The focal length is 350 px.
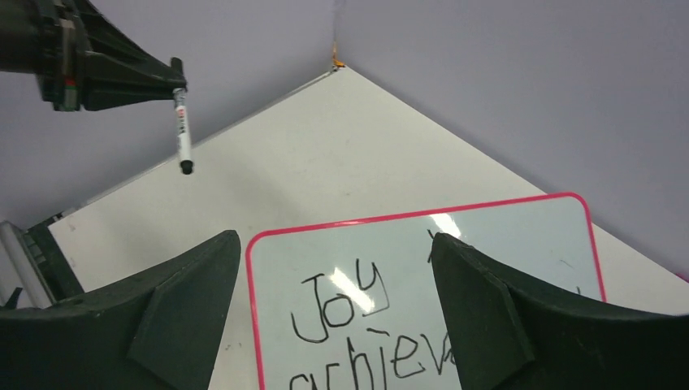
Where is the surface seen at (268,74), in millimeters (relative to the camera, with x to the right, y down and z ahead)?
(-166, -272, 794)

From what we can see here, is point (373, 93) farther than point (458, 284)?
Yes

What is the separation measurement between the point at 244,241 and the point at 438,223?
1.055ft

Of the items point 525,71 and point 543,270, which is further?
point 525,71

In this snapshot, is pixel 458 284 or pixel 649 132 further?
pixel 649 132

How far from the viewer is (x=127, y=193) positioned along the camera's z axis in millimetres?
624

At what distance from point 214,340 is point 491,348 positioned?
87 mm

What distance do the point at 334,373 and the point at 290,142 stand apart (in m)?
0.465

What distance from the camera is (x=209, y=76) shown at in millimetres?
688

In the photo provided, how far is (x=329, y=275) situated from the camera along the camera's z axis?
1.264ft

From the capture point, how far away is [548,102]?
23.06 inches

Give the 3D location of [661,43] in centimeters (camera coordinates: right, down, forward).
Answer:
(40.6, -19.2, 44.3)

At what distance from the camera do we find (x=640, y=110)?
496 millimetres

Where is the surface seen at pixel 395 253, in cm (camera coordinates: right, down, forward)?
(6.0, 6.7, 39.7)

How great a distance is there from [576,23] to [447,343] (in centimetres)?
47.6

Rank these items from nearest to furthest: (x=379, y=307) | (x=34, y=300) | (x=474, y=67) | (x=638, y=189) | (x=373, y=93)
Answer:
1. (x=379, y=307)
2. (x=34, y=300)
3. (x=638, y=189)
4. (x=474, y=67)
5. (x=373, y=93)

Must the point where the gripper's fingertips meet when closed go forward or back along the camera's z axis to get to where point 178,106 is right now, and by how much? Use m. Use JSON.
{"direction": "forward", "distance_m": 0.165}

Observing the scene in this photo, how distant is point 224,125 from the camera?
0.789 meters

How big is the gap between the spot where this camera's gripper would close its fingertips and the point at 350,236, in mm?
245

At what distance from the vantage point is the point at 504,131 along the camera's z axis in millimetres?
678

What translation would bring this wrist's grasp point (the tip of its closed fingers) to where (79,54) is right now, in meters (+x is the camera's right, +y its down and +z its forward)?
(-0.190, -0.121, 0.106)

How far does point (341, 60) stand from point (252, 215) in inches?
20.09

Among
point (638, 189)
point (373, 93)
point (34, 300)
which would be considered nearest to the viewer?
point (34, 300)

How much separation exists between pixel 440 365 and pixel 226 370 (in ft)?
0.900

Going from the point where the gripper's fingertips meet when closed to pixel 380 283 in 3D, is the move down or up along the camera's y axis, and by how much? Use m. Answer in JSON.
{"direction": "down", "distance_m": 0.080}

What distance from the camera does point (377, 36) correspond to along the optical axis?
779 mm

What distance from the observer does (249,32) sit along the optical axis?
0.697 metres
